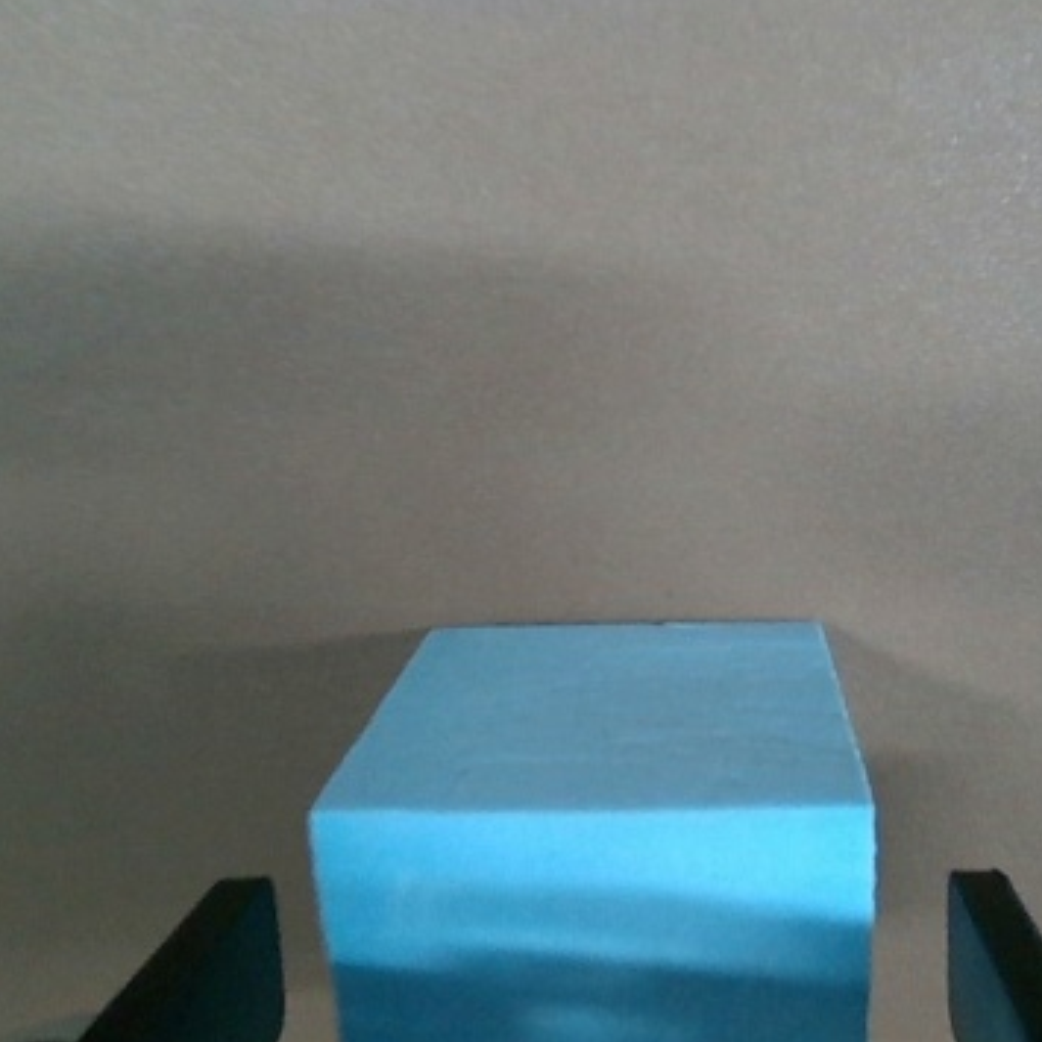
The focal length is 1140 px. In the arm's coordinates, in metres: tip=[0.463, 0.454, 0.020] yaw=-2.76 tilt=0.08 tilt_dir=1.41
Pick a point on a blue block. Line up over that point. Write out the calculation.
Blue block: pixel (597, 937)
Where the gripper would land: (616, 899)
Error right in the image ~ 0.002 m
Error up in the image ~ 0.019 m, after correcting for the viewing angle (in raw pixels, the point is below the landing spot)
Image right, in the arm's axes = (cos(yaw), sin(yaw)) = (cos(-2.76), sin(-2.76)) = (-0.928, -0.372)
Image up, in the arm's axes = (-sin(yaw), cos(yaw)) = (0.372, -0.928)
Move = error right * image right + error up * image up = 0.002 * (-0.928, -0.372) + 0.019 * (0.372, -0.928) = (0.005, -0.018) m
New position = tip + move = (0.463, 0.454) + (0.005, -0.018) = (0.468, 0.436) m
Distance to move = sqrt(0.005**2 + (-0.018)**2) = 0.019 m
Lined up before moving (within 0.02 m)? 0.019 < 0.02, so yes
